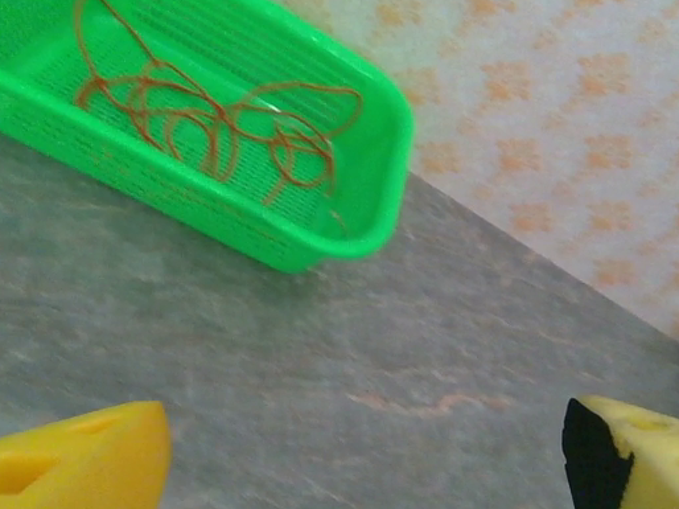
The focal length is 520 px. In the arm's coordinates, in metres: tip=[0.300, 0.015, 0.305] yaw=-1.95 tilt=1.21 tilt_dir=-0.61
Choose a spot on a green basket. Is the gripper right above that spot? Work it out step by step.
Green basket: at (383, 172)
Spot straight below the gripper: below the picture
Offset right in the picture: about 0.139 m
Offset up in the picture: about 0.321 m
Picture right, in the arm's axes = (cos(yaw), sin(yaw)) = (cos(-1.95), sin(-1.95)) = (-0.370, -0.929)
Picture up, in the arm's axes = (-sin(yaw), cos(yaw)) = (0.929, -0.370)
Move = offset right * picture right + offset up * picture up = 0.139 * (-0.370, -0.929) + 0.321 * (0.929, -0.370) = (0.247, -0.248) m
New position = tip + move = (0.300, 0.015) + (0.247, -0.248) = (0.547, -0.233) m
Length of the move = sqrt(0.247^2 + (-0.248)^2) = 0.350 m
Lined up (within 0.02 m)? 0.350 >= 0.02, so no
